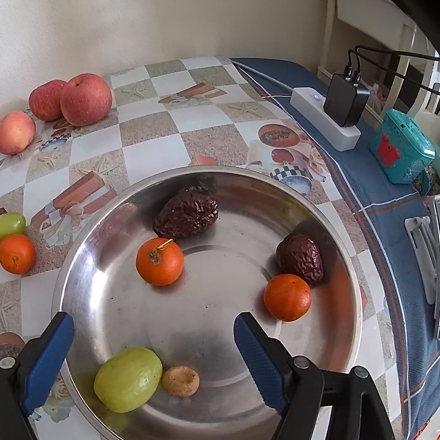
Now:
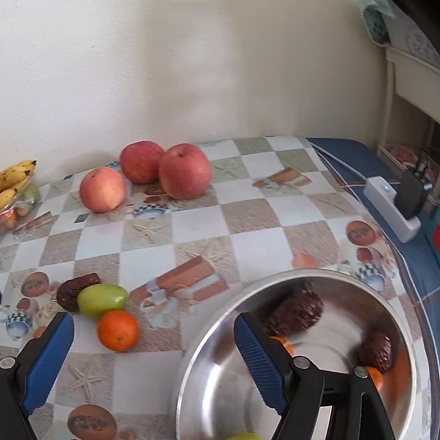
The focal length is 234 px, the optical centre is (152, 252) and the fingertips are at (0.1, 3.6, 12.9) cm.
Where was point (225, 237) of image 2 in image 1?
[118, 150]
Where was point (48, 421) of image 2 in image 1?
out of view
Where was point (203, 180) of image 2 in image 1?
[100, 103]
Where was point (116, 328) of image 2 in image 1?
[11, 250]
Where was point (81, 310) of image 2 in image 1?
out of view
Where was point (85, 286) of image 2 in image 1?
out of view
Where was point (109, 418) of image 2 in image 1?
[21, 343]
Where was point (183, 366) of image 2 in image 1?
[62, 275]
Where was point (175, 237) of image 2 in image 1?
[71, 160]
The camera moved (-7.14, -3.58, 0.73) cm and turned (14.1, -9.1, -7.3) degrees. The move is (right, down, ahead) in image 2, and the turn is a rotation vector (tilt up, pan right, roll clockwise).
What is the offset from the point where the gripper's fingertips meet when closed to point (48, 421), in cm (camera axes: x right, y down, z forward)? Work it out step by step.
In image 1: out of view, so can't triangulate
Estimated depth ≈ 17.9 cm
Right of the camera ≈ -10.9 cm
Down from the camera ≈ 17.7 cm
From the fingertips = (right, down, depth) - fingertips = (-10.9, 17.7, 17.9) - (0.1, 3.6, 12.9) = (-11.0, 14.1, 5.0) cm
Would the fingertips close on that exact spot? no
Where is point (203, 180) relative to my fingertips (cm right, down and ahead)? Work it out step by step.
In image 1: (100, 103)
Lens distortion: too large to triangulate
Estimated depth ≈ 30.1 cm
Right of the camera ≈ 6.9 cm
Down from the camera ≈ -9.8 cm
From the fingertips = (right, down, depth) - fingertips = (6.9, -9.8, 30.1) - (0.1, 3.6, 12.9) = (6.8, -13.4, 17.2) cm
Would the fingertips close on that exact spot? no
